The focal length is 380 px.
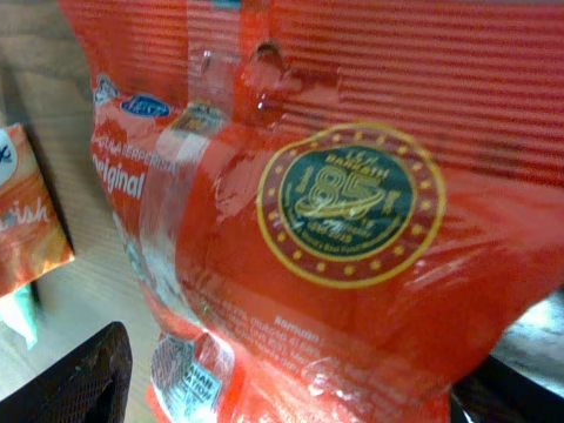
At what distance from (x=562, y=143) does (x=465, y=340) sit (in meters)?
0.04

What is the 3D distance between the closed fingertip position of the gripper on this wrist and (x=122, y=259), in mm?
100

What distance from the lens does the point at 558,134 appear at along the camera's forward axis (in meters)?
0.07

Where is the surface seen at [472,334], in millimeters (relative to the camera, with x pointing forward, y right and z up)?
(65, 31, -20)

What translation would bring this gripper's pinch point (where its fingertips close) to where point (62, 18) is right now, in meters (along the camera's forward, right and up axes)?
(0.034, -0.071, 0.103)

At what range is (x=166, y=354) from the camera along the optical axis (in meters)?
0.13

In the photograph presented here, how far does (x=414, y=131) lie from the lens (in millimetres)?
75

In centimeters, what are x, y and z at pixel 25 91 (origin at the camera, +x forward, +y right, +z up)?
(16.2, -11.5, 5.4)

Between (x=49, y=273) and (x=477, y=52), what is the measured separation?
24.9 cm

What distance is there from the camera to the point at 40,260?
7.10 inches

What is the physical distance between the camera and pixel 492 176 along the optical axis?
0.07 metres

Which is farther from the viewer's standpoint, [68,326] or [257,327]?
[68,326]

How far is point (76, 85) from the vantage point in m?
0.14

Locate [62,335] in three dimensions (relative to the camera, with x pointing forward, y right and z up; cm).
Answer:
(26.1, -15.6, -8.8)

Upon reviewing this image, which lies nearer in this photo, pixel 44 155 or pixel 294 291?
pixel 294 291

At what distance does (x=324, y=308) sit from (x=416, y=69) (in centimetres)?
4.7

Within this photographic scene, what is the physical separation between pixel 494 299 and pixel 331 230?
0.093 feet

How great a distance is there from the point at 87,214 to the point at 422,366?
0.517 ft

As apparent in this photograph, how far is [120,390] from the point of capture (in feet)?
0.27

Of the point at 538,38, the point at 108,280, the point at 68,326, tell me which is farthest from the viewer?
the point at 68,326

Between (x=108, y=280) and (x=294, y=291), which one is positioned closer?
(x=294, y=291)

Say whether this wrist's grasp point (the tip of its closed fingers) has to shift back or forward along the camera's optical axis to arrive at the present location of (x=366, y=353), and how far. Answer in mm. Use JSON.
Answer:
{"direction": "back", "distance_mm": 27}

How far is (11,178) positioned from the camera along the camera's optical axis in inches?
6.59

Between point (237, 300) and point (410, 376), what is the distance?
3.5 cm

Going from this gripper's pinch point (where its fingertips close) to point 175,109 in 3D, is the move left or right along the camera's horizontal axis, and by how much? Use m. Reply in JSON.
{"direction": "left", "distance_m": 0.023}

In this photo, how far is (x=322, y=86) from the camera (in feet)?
0.27

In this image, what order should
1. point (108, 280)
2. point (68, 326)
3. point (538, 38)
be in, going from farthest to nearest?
point (68, 326) > point (108, 280) > point (538, 38)
